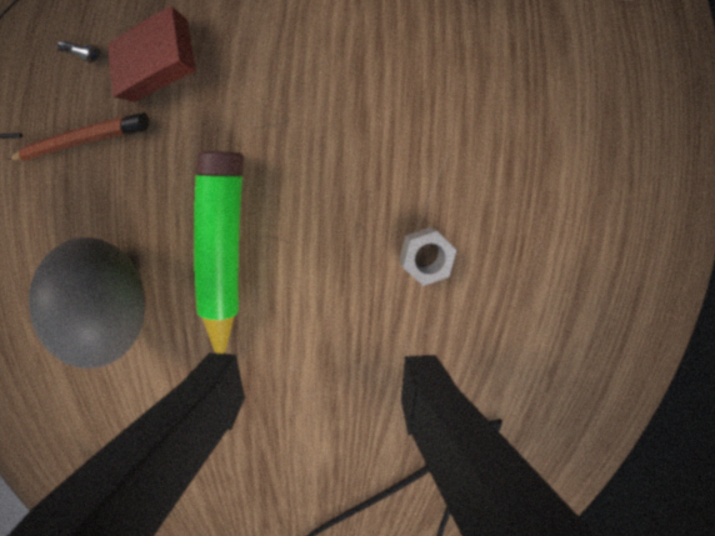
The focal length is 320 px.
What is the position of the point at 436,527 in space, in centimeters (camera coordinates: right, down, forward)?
(6.9, 22.0, 19.9)

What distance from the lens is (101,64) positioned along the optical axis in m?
0.096

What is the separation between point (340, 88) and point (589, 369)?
0.208 m

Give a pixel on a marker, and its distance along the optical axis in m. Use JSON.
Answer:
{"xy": [218, 241], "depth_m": 0.108}

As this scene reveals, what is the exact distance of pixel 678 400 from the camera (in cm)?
24.2

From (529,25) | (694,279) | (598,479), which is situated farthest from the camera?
(598,479)

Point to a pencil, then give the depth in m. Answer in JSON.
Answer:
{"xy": [85, 135], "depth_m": 0.099}

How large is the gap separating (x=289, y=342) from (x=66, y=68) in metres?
0.194

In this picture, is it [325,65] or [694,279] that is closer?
[325,65]

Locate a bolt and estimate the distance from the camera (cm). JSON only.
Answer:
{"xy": [84, 51], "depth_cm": 8.5}

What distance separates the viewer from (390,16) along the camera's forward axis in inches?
3.97

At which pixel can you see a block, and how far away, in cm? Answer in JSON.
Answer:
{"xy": [151, 55], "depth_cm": 8.6}

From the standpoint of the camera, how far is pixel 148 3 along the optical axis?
8.9 cm

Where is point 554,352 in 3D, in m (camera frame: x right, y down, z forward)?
(0.110, 0.047, 0.149)

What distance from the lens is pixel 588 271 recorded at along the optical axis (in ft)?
0.446

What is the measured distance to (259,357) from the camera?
14.2cm

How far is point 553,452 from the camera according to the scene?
0.583 feet

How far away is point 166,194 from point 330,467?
0.176m

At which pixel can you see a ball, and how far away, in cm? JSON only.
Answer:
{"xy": [86, 302], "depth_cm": 8.2}

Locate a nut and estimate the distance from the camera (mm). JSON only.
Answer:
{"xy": [434, 269], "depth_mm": 126}

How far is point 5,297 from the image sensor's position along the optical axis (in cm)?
12.7

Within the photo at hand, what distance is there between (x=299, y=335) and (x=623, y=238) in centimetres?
18.0

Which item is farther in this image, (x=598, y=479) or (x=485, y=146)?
(x=598, y=479)
